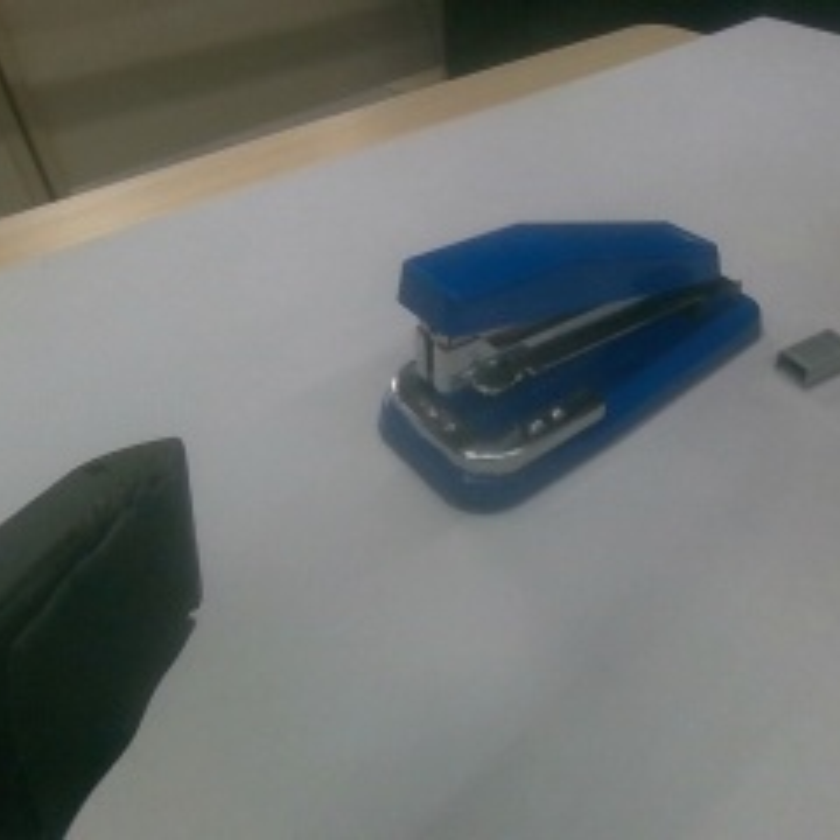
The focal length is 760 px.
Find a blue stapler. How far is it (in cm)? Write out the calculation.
Location: (582, 316)
Edges: (385, 438), (679, 230)
Size in the image = sqrt((679 - 385)**2 + (438 - 230)**2) = 360 px
Real size ~ 11.4 cm
Distance from the camera = focal length * real size / size in the image = 760 * 11.4 / 360 = 24.1 cm
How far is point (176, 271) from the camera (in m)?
0.310
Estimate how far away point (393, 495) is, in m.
0.217
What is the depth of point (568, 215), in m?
0.336
